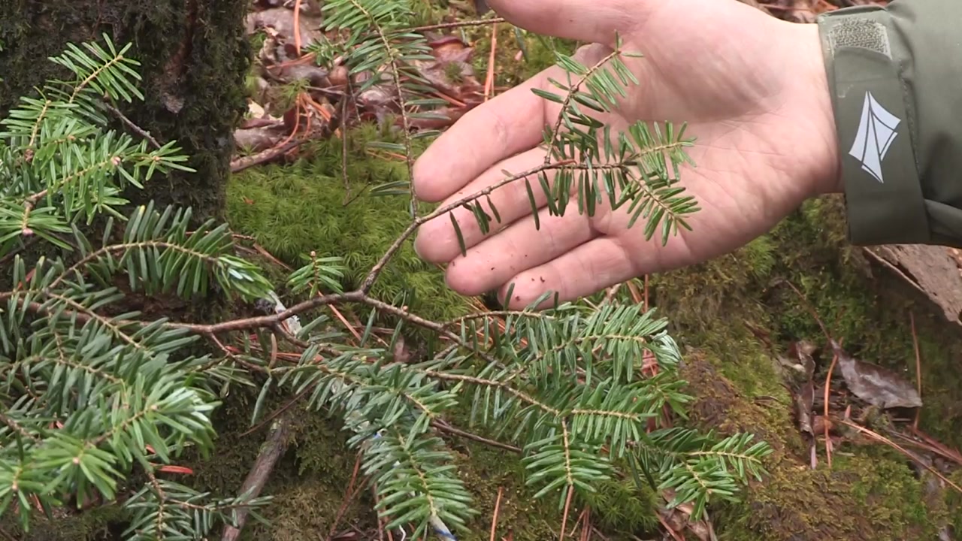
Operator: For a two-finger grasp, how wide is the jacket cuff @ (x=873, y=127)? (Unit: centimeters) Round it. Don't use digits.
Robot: Three centimetres.
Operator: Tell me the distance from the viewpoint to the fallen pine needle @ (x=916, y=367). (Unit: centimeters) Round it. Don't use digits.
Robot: Fifty-seven centimetres.
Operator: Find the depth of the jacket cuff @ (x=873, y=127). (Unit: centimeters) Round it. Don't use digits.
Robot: Forty-five centimetres.
